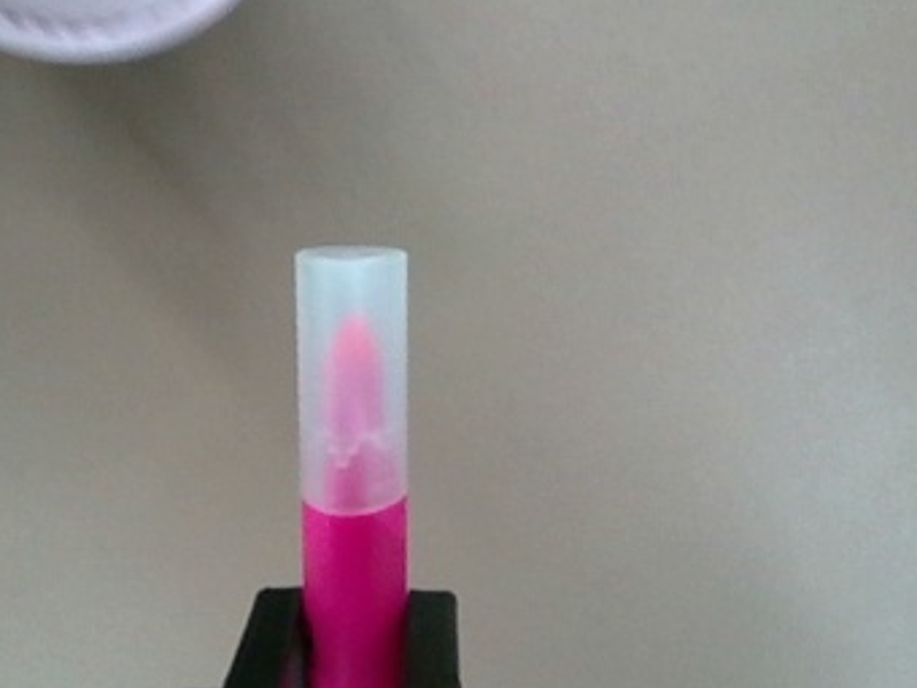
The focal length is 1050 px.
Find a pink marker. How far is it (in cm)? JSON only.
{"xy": [346, 287], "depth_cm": 14.6}
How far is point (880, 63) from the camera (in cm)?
34.3
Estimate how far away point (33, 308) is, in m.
0.360
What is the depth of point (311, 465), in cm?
15.1
